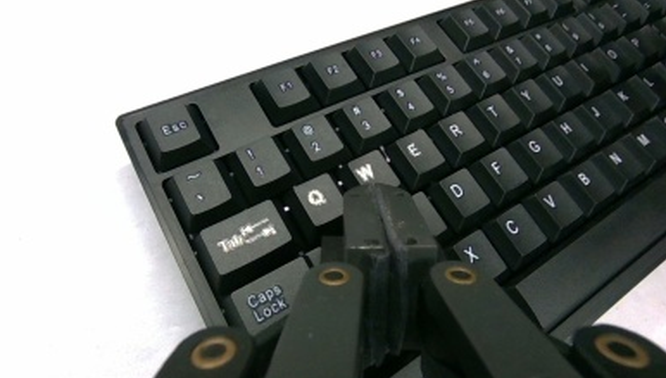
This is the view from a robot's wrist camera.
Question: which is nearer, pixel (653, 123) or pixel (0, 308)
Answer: pixel (0, 308)

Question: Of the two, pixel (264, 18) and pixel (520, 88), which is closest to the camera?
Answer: pixel (520, 88)

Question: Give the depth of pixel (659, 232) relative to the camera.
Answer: about 5.1 in

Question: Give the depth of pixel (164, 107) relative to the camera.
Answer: about 4.7 in

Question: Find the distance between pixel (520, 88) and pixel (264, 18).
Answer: about 4.5 in

